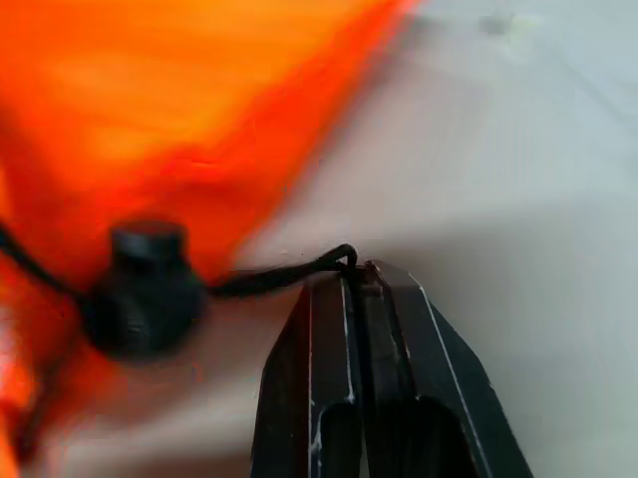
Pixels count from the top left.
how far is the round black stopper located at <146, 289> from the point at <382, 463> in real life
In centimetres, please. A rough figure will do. 5 centimetres
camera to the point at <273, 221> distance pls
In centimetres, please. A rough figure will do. 10 centimetres
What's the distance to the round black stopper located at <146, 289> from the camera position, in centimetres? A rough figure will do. 7 centimetres
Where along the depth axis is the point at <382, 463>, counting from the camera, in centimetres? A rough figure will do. 6 centimetres
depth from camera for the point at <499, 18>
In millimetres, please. 198 millimetres
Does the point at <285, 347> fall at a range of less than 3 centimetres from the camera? no
